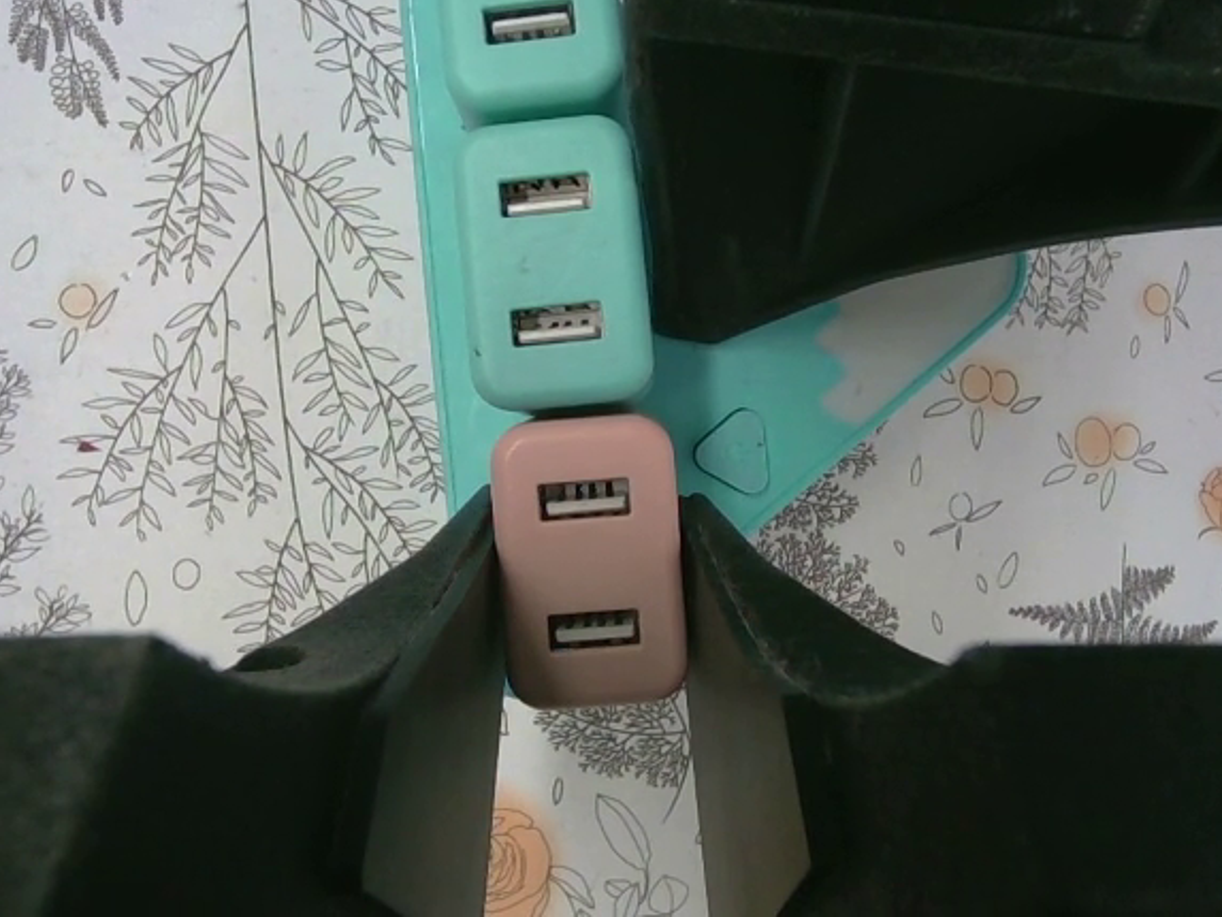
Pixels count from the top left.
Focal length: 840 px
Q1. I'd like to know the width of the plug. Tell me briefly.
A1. roughly 1.0 in

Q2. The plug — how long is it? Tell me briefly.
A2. 1.5 in, roughly.

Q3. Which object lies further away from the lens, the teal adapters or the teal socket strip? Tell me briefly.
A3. the teal socket strip

